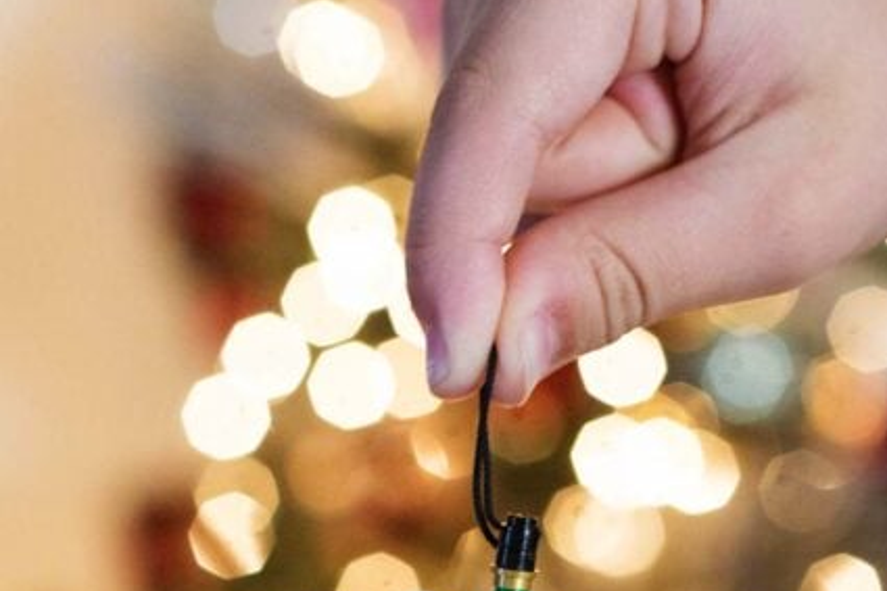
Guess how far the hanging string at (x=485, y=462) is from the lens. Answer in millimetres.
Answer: 473
